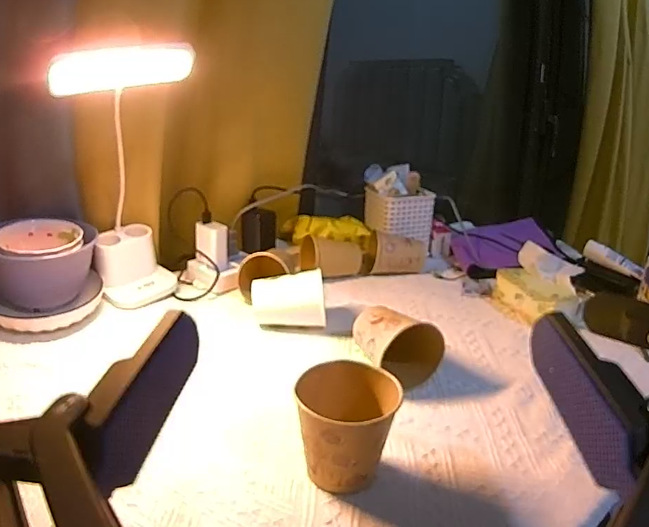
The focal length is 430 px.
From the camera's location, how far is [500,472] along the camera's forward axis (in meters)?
0.312

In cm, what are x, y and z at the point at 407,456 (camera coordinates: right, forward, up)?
(6.6, 33.5, -16.6)

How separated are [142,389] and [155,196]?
548mm

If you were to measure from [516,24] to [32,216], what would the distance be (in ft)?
4.274

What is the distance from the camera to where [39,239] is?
19.20 inches

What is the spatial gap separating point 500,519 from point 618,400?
26.6cm

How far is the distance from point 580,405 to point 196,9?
0.585 metres

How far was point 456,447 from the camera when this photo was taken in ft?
1.132

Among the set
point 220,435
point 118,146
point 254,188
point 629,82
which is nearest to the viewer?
point 220,435

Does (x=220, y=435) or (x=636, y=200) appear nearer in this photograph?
(x=220, y=435)

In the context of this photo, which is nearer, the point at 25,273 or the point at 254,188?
the point at 25,273

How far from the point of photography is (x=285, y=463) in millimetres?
321

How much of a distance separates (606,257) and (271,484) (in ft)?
2.078

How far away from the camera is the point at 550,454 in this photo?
0.326 meters

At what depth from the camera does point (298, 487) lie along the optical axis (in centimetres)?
29.7

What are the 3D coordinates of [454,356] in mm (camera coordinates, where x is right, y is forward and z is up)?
(152, 488, -114)

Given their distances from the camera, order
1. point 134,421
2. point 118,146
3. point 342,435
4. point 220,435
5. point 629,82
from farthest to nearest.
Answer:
point 629,82 → point 118,146 → point 220,435 → point 342,435 → point 134,421

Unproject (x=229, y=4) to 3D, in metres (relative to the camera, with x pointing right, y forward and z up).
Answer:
(-0.138, 0.501, 0.348)

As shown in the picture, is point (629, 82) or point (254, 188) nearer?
point (254, 188)

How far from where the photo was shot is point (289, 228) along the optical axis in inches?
28.36

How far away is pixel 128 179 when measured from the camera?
1.787 feet

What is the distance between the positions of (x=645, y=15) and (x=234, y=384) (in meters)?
1.469

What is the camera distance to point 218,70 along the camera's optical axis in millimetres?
546
